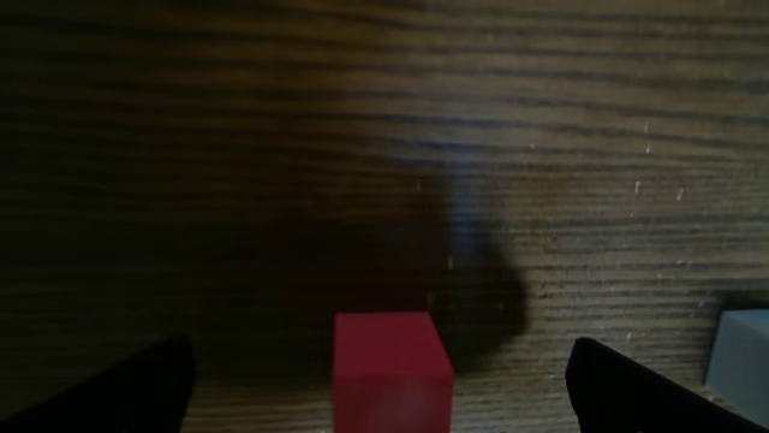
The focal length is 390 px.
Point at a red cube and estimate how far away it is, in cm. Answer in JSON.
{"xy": [393, 372], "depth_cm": 7.9}
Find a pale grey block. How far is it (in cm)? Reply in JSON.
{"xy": [738, 372], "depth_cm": 11.1}
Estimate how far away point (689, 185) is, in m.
0.105
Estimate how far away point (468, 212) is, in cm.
10.2
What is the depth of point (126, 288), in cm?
10.0
